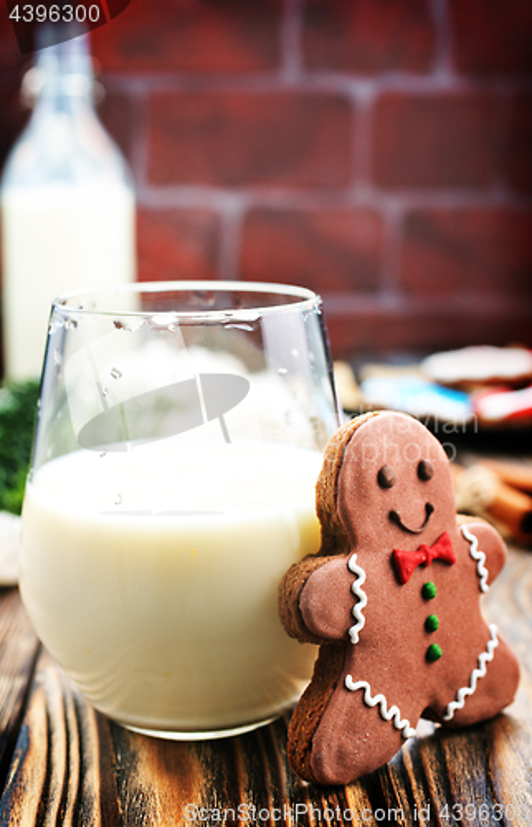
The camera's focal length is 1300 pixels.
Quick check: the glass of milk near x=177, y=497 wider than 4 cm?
Yep.
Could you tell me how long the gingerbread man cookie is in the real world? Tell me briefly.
8.6 cm end to end.
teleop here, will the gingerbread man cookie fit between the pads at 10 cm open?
Yep.
